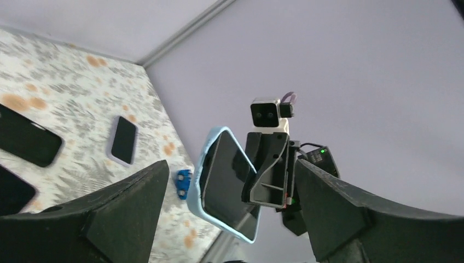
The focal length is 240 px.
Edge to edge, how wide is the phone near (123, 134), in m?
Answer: 0.073 meters.
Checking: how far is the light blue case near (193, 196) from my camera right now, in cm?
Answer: 16.9 centimeters.
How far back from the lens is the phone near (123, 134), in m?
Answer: 0.651 meters.
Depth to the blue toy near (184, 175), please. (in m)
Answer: 0.762 meters.
